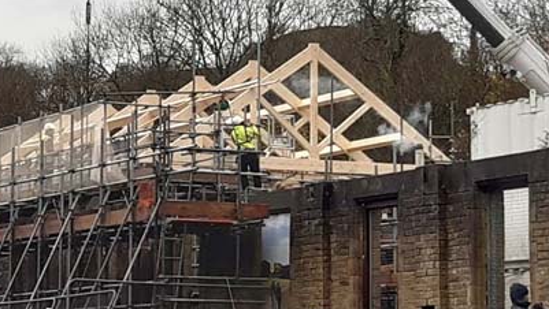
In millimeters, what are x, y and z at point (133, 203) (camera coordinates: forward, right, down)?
(23451, -2104, 725)

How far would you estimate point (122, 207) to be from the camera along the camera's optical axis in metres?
24.4

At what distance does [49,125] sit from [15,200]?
5.49ft

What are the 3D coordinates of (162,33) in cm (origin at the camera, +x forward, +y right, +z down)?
(5214, -372, -401)

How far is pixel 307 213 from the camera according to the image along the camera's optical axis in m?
22.5

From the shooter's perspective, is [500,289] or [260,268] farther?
[260,268]

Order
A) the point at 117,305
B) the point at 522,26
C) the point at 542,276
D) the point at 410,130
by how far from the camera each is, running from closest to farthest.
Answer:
the point at 542,276 < the point at 117,305 < the point at 410,130 < the point at 522,26

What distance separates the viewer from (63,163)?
26.7 meters

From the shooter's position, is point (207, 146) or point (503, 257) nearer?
point (503, 257)

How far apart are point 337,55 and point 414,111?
14.2ft

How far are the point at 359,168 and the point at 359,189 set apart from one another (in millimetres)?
4930

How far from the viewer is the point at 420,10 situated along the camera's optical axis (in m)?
46.9

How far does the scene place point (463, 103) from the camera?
44938mm

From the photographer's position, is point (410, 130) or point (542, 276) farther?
point (410, 130)

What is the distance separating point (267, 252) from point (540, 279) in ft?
19.0

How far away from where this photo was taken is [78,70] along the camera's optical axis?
55489 mm

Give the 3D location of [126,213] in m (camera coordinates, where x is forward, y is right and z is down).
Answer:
(23.63, -2.22, 0.90)

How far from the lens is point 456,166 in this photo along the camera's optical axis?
66.1 feet

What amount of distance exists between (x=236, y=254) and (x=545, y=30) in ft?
87.7

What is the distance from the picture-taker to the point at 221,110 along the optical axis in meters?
25.0

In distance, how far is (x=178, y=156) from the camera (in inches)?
983

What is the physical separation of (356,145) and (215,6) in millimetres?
24907

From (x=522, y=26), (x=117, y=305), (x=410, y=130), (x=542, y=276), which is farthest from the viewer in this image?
(x=522, y=26)
